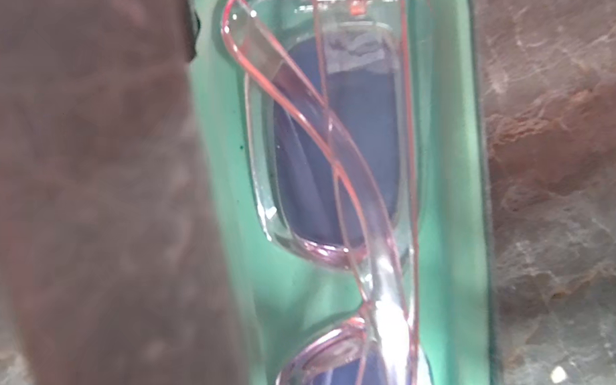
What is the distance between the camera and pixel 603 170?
13.8cm

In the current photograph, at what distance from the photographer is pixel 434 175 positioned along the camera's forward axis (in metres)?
0.126

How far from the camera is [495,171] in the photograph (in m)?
0.131

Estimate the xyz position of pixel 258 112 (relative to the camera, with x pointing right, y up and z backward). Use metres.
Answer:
(-0.013, 0.019, -0.115)

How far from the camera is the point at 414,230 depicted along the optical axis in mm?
126

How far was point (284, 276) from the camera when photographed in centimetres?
12.2

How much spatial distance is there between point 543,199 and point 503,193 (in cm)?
1.2

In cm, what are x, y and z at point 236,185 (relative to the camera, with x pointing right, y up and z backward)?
(-1.9, 0.2, -11.7)

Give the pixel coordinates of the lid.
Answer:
[72,181]

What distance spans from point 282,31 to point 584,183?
9.5 cm

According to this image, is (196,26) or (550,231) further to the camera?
(550,231)

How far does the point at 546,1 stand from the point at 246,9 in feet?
0.265

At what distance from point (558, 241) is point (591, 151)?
0.083 feet

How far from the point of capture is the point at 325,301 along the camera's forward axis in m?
0.125

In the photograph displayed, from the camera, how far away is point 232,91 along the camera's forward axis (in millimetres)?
114

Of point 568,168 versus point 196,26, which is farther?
point 568,168

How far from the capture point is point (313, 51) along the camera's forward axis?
0.115 meters
